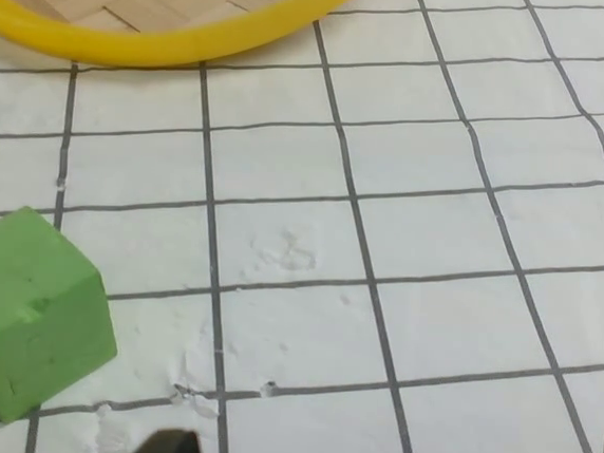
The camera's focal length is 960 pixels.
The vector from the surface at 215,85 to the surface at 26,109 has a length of 6.8 cm.
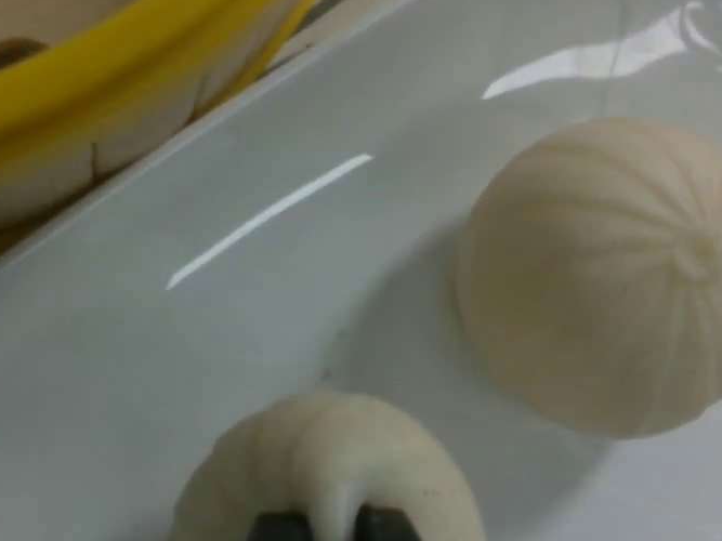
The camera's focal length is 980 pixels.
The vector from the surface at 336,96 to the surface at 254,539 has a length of 7.7 cm.
